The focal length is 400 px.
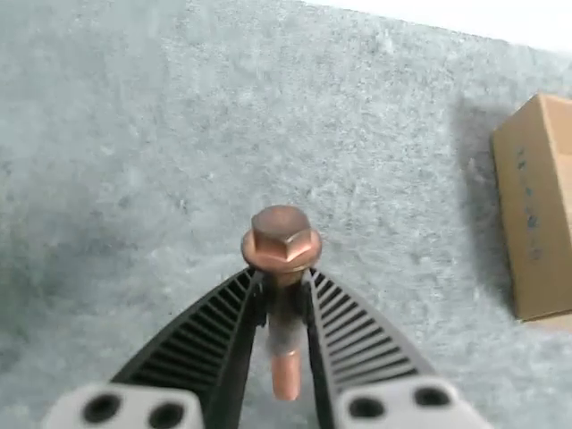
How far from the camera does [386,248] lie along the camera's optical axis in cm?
26.2

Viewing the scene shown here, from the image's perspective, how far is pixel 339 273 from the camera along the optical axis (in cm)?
24.6

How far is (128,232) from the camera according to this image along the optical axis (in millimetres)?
226

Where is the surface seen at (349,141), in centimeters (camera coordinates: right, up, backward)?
(4.6, 5.2, -29.3)

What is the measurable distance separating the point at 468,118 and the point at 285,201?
0.598 ft

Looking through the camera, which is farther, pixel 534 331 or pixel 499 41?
pixel 499 41

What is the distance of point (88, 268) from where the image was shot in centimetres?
21.2

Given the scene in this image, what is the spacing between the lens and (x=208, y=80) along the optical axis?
28.6 centimetres

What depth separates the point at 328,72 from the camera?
0.317 meters

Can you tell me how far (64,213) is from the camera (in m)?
0.222

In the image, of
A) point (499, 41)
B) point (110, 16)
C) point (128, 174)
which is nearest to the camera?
point (128, 174)

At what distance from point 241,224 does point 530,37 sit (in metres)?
0.346

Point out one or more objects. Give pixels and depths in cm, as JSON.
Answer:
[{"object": "cardboard box", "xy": [536, 215], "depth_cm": 26.5}, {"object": "copper bolt", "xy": [283, 255], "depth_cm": 10.3}]

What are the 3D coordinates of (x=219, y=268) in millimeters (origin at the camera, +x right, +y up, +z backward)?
(-39, -31, -229)

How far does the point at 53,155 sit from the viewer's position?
0.772 ft

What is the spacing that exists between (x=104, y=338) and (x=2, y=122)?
0.143m

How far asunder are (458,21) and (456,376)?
1.009 feet

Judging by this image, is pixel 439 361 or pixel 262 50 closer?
pixel 439 361
